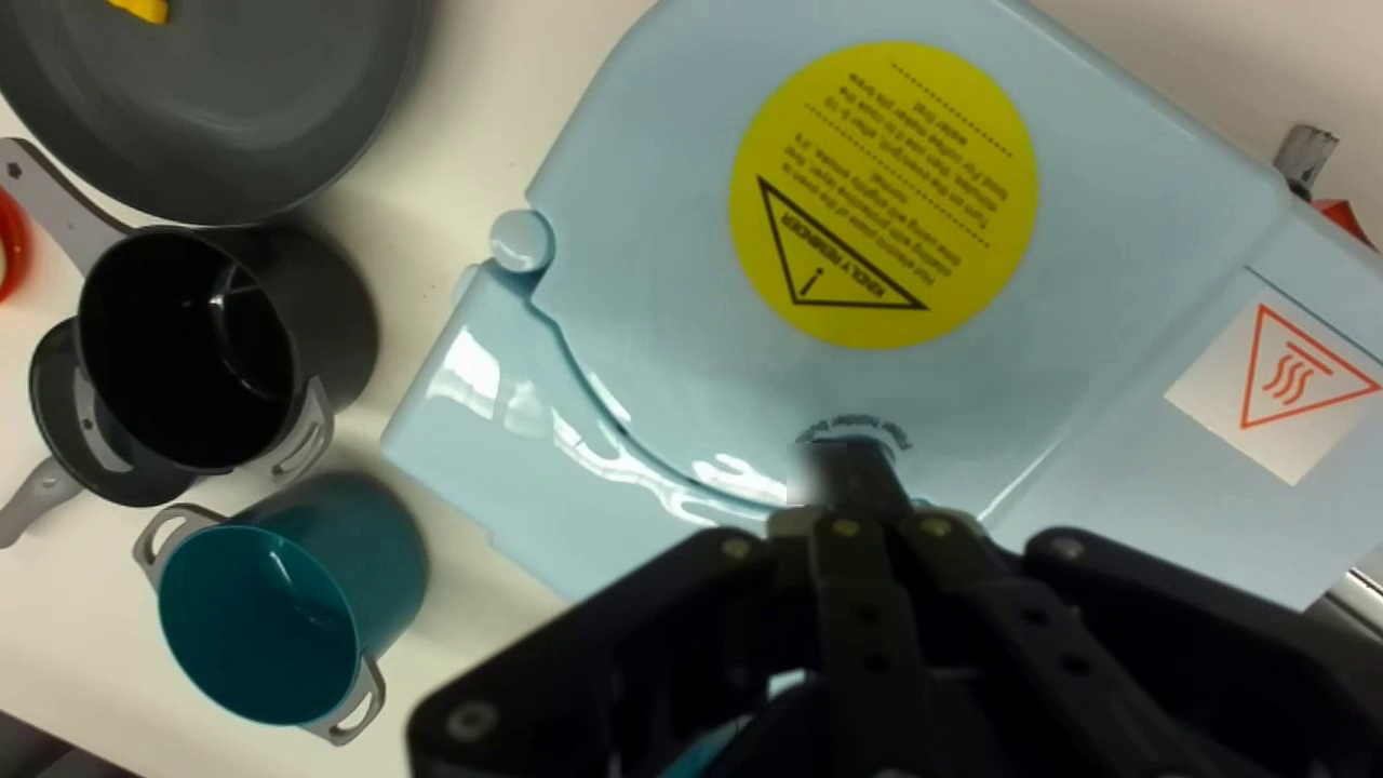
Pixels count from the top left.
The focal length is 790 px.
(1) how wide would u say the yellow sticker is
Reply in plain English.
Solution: The estimated width of the yellow sticker is 0.065 metres.
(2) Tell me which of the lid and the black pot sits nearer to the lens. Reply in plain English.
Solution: Between the black pot and the lid, the nearer to the camera turns out to be the lid.
